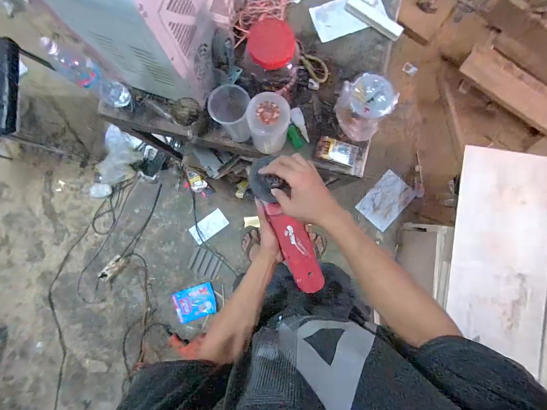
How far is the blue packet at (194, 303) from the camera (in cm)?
139.5
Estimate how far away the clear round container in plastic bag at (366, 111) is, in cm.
57.6
